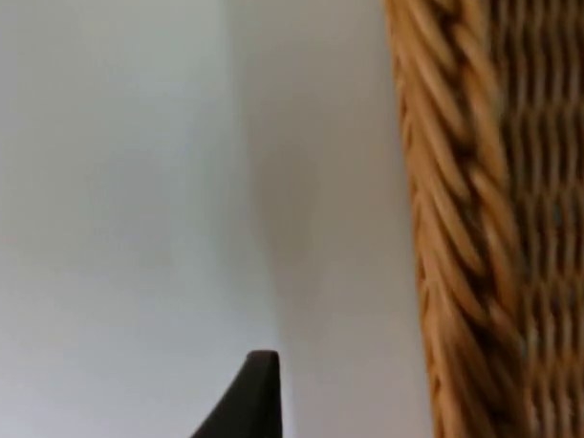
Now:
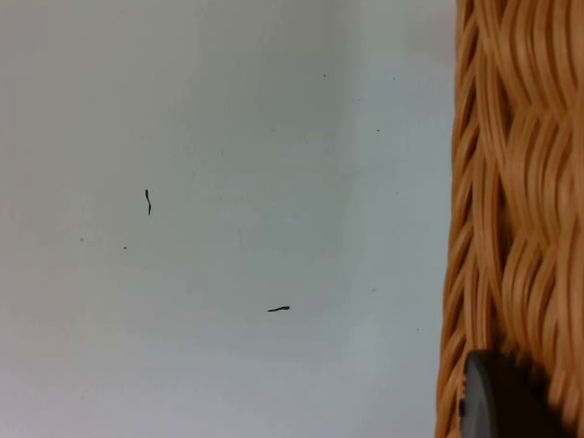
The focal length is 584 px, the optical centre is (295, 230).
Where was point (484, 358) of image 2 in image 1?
on the gripper
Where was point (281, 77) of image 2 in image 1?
out of view
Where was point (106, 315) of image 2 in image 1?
out of view
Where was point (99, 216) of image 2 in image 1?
out of view
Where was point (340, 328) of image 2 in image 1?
out of view
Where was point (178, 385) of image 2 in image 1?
out of view
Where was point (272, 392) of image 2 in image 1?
out of view
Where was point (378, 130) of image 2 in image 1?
out of view
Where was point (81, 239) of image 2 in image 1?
out of view
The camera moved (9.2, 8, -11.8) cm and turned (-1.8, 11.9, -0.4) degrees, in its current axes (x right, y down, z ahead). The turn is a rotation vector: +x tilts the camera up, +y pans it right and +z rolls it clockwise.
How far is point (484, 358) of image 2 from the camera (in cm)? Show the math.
Match in image 1: it moves with the camera, so can't triangulate
Estimated depth ~ 13.3 cm
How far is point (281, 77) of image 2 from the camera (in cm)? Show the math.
Match in image 1: out of view, so can't triangulate
Estimated depth ~ 34.0 cm
